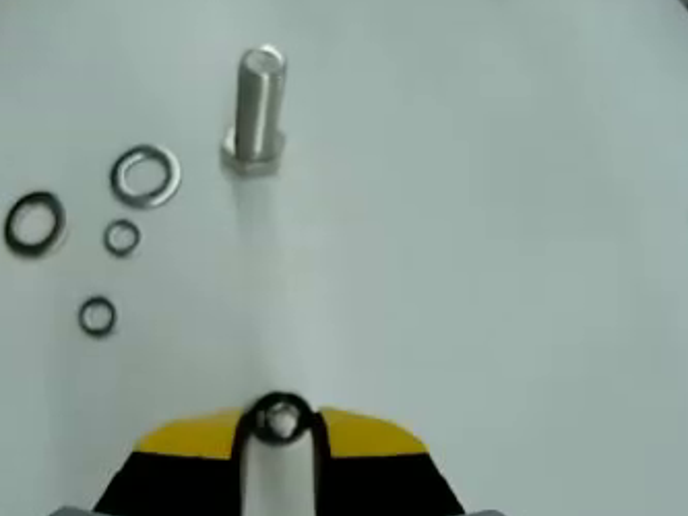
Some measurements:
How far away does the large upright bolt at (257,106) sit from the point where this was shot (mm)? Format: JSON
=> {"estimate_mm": 170}
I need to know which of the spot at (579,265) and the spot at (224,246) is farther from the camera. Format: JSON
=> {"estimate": "spot at (579,265)"}
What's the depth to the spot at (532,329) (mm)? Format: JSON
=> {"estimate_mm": 218}
